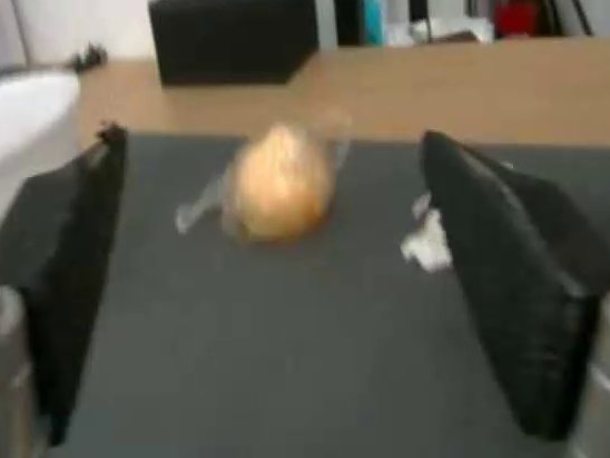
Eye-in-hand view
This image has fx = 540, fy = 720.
Comparing the surface at (x=497, y=223) and the surface at (x=18, y=372), the smaller distance from the camera belongs to the surface at (x=18, y=372).
Comparing the surface at (x=263, y=156) and the surface at (x=586, y=13), the smaller distance from the camera belongs to the surface at (x=263, y=156).
Comparing the surface at (x=104, y=96) and the surface at (x=232, y=143), the smaller distance from the camera belongs to the surface at (x=232, y=143).
